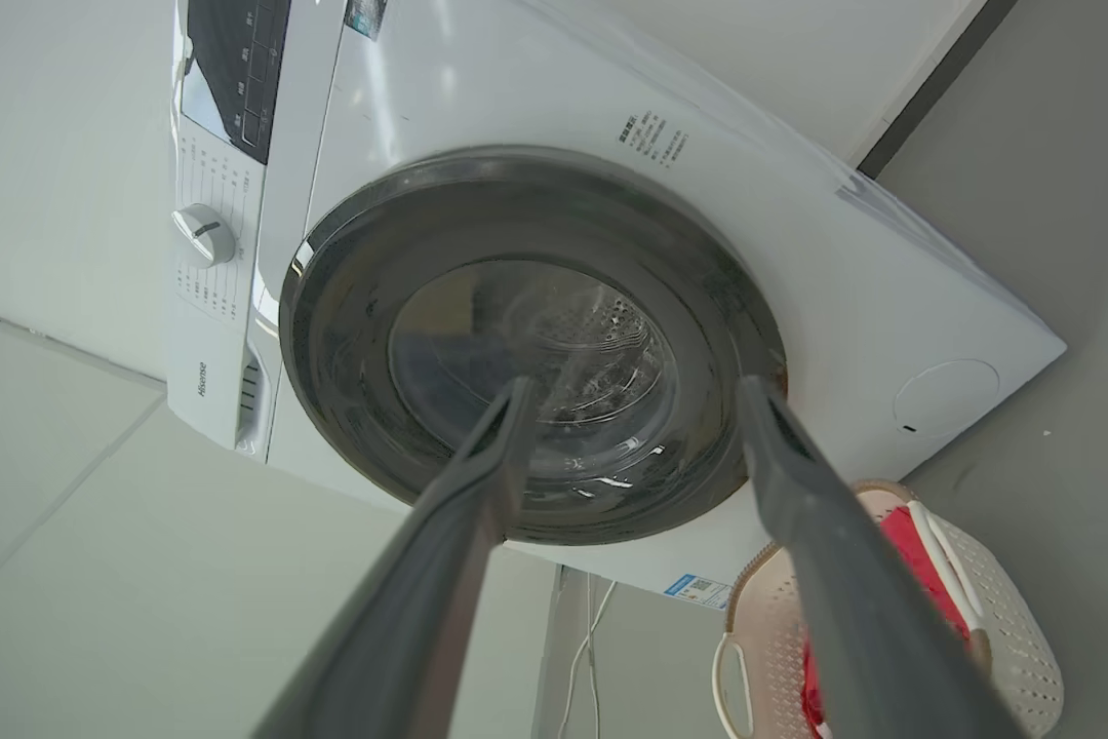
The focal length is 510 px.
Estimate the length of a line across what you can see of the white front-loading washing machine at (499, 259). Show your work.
Actual size ≈ 81.2 cm
Opposite edges: (176, 158), (984, 412)
Apparent size = √((984 − 176)² + (412 − 158)²) = 847 px
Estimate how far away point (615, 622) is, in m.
1.243
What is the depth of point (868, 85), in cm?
88.1
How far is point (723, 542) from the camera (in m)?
0.698
